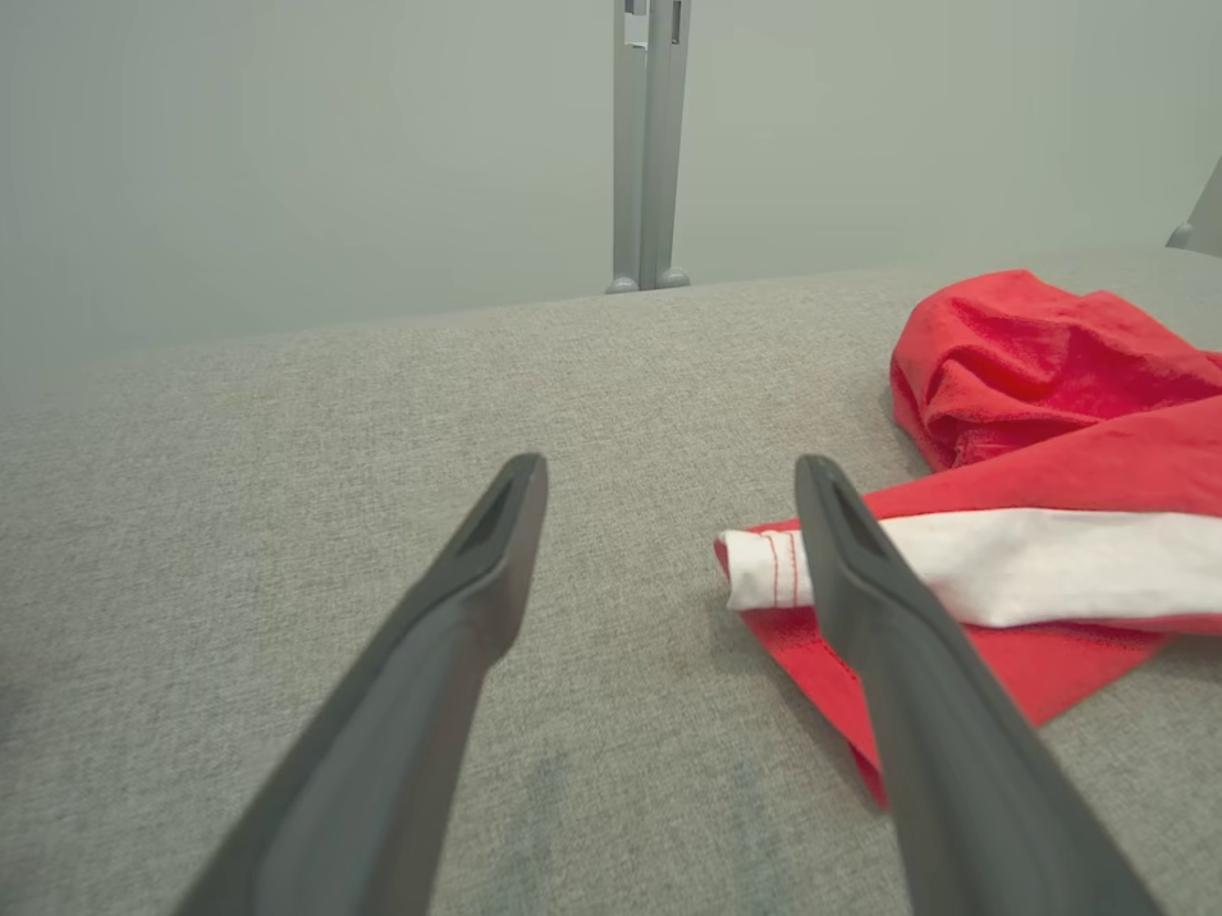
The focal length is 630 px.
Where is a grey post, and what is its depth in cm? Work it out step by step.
Position in the image: (657, 146)
Endpoints: (613, 146), (680, 147)
Apparent size = √((680 - 613)² + (147 - 146)²) = 67 px
Actual size ≈ 7.1 cm
Depth = focal length · actual size / apparent size = 630 · 7.1 / 67 = 66.8 cm
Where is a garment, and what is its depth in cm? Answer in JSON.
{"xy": [1112, 473], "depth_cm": 18.8}
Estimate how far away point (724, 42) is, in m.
0.60
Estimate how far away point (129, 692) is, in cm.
15.7
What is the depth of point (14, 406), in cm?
26.2
